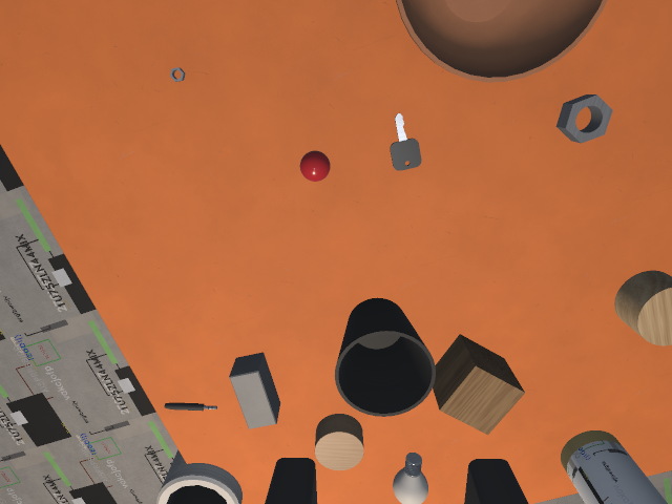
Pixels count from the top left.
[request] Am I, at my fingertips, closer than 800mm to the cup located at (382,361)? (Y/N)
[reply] Y
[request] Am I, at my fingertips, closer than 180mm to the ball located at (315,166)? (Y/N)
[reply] N
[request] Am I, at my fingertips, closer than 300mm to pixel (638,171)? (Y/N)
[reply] N
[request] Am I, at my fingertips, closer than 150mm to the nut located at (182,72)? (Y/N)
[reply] N
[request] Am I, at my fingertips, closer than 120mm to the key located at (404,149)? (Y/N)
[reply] N
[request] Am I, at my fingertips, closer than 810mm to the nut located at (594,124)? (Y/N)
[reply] Y
